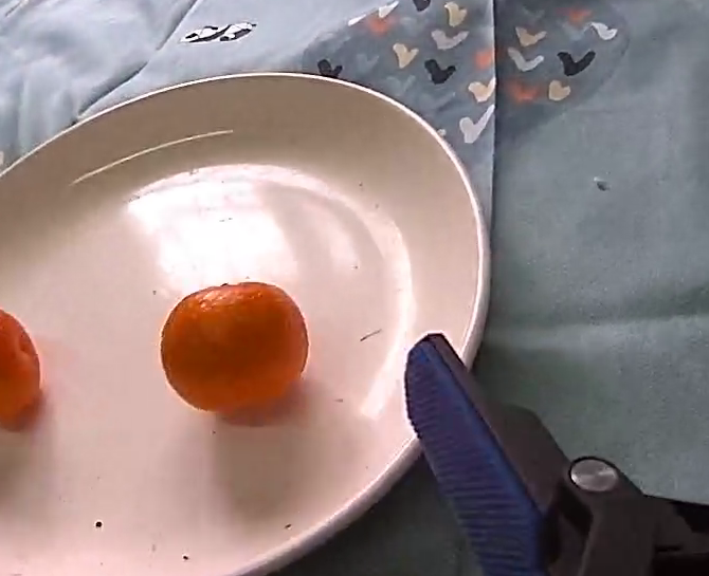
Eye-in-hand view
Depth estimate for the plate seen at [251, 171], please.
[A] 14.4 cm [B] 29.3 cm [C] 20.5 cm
[B] 29.3 cm

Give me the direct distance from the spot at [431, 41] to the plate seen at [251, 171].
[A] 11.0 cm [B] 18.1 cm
[A] 11.0 cm

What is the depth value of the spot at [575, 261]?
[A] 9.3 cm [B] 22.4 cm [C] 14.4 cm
[B] 22.4 cm

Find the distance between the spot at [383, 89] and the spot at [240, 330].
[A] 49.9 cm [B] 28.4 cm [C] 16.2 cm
[C] 16.2 cm

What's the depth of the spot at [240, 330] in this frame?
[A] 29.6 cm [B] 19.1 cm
[B] 19.1 cm

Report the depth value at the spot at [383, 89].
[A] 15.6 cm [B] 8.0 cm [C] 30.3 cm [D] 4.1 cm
[C] 30.3 cm

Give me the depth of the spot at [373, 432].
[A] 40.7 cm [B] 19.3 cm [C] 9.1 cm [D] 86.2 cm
[B] 19.3 cm

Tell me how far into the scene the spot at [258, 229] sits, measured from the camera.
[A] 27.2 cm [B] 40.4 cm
[A] 27.2 cm

